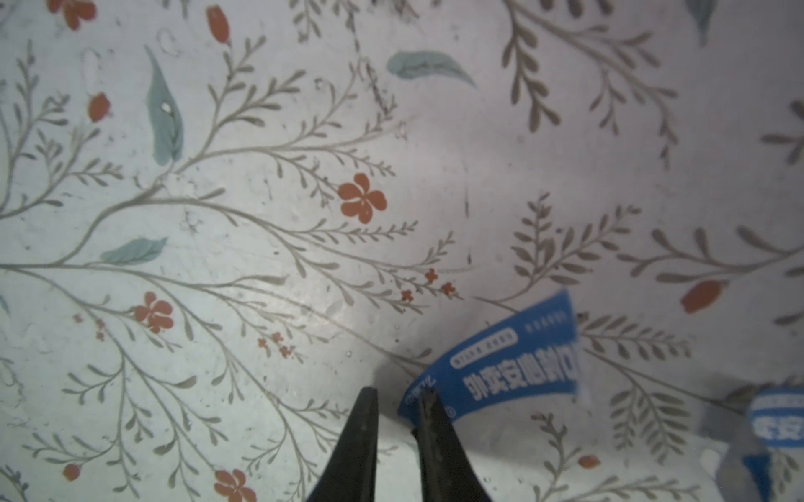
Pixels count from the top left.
Query: Does the end effector have to travel left to line up with the blue label at column 517, row 359? Answer yes or no.
Result: no
Query: For the tool to point directly at the blue label at column 517, row 359, does it move up or down in the camera picture?
Result: up
